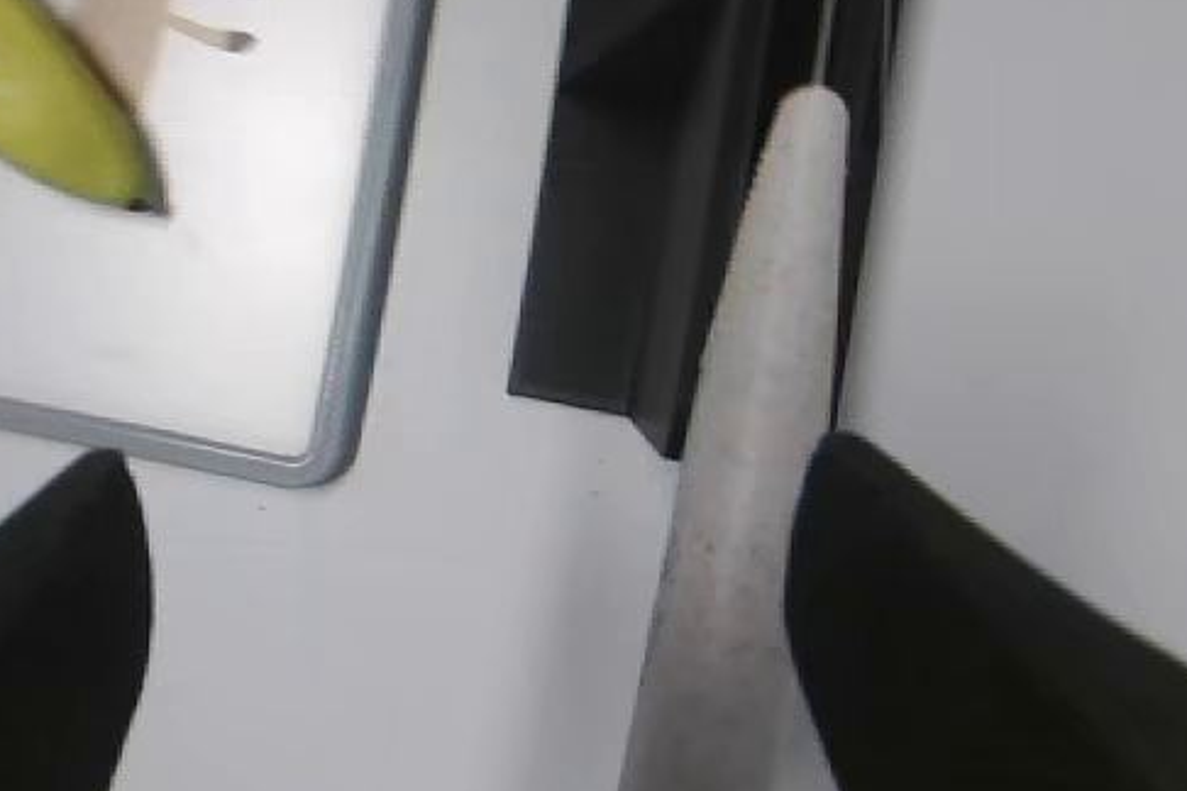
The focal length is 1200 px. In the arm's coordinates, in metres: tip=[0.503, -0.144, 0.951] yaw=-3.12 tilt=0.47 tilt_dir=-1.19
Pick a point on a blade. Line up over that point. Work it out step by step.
Blade: at (753, 460)
Where the gripper would land: (586, 402)
Offset right in the image: about 0.030 m
Offset up in the image: about 0.004 m
Image right, in the arm's axes = (cos(yaw), sin(yaw)) = (cos(-3.12), sin(-3.12)) = (-1.000, -0.022)
Image up, in the arm's axes = (-sin(yaw), cos(yaw)) = (0.022, -1.000)
Move = offset right * image right + offset up * image up = 0.030 * (-1.000, -0.022) + 0.004 * (0.022, -1.000) = (-0.030, -0.005) m
Target = tip + move = (0.503, -0.144) + (-0.030, -0.005) = (0.473, -0.149) m
Distance to move = sqrt((-0.030)^2 + (-0.005)^2) = 0.030 m
Lined up already (within 0.02 m)? 0.030 >= 0.02, so no
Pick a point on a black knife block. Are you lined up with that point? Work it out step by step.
Black knife block: at (653, 115)
Where the gripper would land: (586, 402)
Offset right in the image: about 0.018 m
Offset up in the image: about 0.070 m
Image right, in the arm's axes = (cos(yaw), sin(yaw)) = (cos(-3.12), sin(-3.12)) = (-1.000, -0.022)
Image up, in the arm's axes = (-sin(yaw), cos(yaw)) = (0.022, -1.000)
Move = offset right * image right + offset up * image up = 0.018 * (-1.000, -0.022) + 0.070 * (0.022, -1.000) = (-0.016, -0.070) m
Target = tip + move = (0.503, -0.144) + (-0.016, -0.070) = (0.487, -0.214) m
Distance to move = sqrt((-0.016)^2 + (-0.070)^2) = 0.072 m
Lined up (within 0.02 m)? 0.072 >= 0.02, so no
